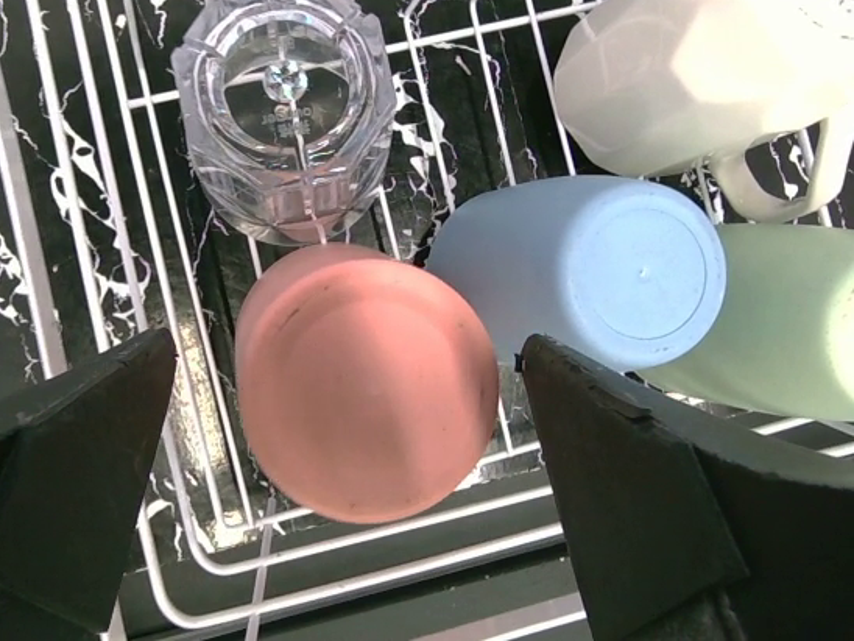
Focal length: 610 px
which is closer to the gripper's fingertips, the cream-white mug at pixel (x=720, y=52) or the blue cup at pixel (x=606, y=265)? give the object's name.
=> the blue cup
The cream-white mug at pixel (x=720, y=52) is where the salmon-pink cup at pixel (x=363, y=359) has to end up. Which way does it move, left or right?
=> right
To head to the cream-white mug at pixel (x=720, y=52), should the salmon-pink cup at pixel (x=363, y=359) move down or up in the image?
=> up
